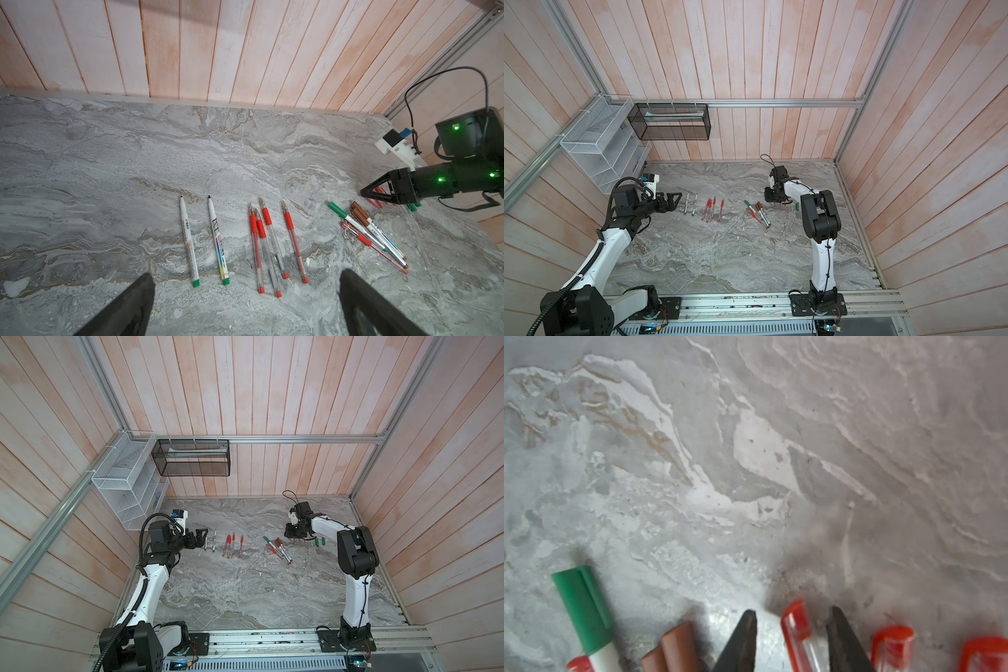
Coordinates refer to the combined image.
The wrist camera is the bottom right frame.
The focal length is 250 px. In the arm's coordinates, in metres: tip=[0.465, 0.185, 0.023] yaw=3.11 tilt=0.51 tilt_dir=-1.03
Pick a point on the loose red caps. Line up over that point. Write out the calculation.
Loose red caps: pixel (891, 652)
Where the gripper would land: (791, 617)
Gap right in the picture ≈ 0.036 m
Gap up in the picture ≈ -0.003 m
Picture right, in the arm's axes = (cos(yaw), sin(yaw)) = (cos(3.11), sin(3.11)) = (-1.000, 0.032)
Picture up, in the arm's axes = (-sin(yaw), cos(yaw)) = (-0.032, -1.000)
Move = gap right * picture right + gap up * picture up = 0.036 * (-1.000, 0.032) + (-0.003) * (-0.032, -1.000) = (-0.036, 0.004) m
Goal = tip + move = (0.465, 0.185) + (-0.036, 0.004) = (0.429, 0.189) m
Distance to move = sqrt((-0.036)^2 + 0.004^2) = 0.036 m
Already lined up (within 0.02 m)? 0.036 >= 0.02, so no
